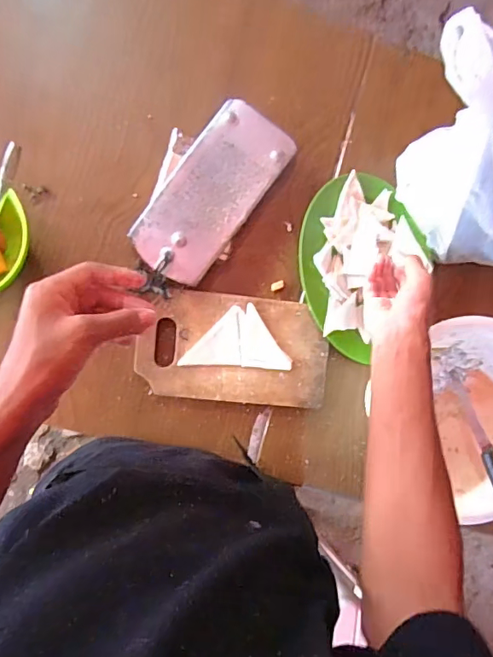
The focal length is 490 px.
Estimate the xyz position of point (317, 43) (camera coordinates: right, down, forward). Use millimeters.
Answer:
(91, -364, 692)

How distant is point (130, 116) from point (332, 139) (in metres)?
0.26

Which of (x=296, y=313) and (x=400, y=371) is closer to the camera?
(x=400, y=371)

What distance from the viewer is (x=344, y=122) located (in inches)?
27.35

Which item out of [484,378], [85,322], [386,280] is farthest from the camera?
[484,378]

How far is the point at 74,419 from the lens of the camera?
0.61 meters

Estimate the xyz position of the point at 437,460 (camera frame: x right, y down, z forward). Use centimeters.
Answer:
(15.9, 11.1, 40.7)

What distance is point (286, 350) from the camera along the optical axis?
648mm

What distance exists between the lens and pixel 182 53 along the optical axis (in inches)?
26.09

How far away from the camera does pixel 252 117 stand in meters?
0.66

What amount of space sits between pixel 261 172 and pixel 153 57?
0.648 feet

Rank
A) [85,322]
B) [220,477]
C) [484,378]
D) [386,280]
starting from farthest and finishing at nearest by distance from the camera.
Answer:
[484,378] → [386,280] → [220,477] → [85,322]

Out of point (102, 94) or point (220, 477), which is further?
point (102, 94)

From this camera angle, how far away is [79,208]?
627mm

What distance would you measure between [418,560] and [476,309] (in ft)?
1.53

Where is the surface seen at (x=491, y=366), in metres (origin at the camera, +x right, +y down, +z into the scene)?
(0.331, 0.055, 0.677)

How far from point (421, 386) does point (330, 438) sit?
0.773 ft

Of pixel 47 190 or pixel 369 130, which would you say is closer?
pixel 47 190

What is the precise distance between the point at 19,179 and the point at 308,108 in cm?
37.7

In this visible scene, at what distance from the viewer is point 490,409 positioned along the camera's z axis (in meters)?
0.69

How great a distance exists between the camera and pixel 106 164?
0.64 meters

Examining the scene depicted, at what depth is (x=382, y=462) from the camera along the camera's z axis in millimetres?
423

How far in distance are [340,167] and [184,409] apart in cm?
38.3
